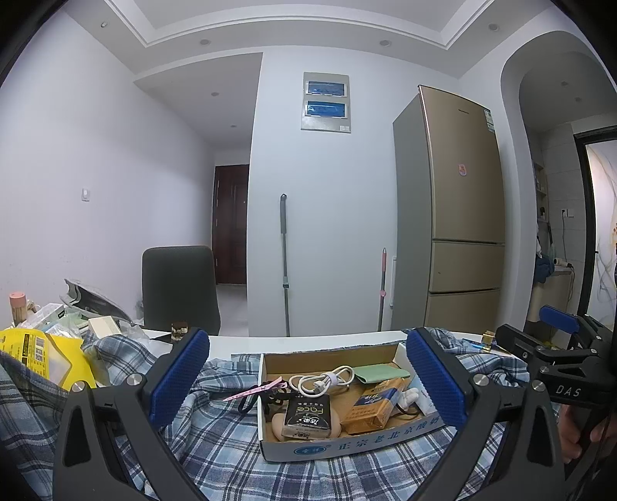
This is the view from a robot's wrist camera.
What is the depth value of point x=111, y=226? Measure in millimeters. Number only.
1452
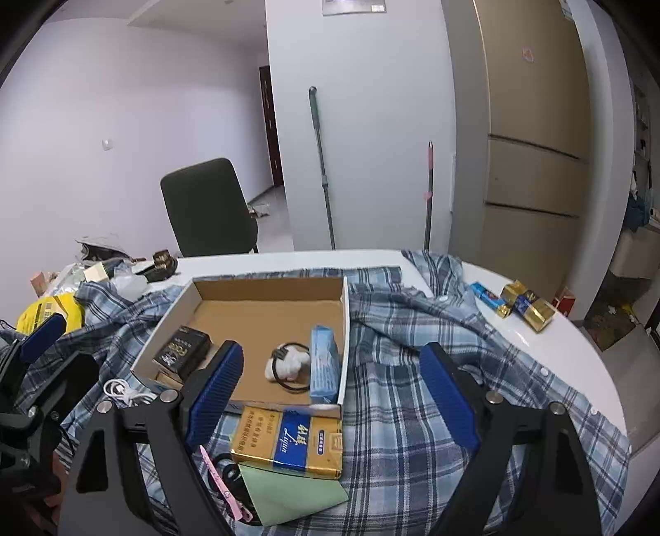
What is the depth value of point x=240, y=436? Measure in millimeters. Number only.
162
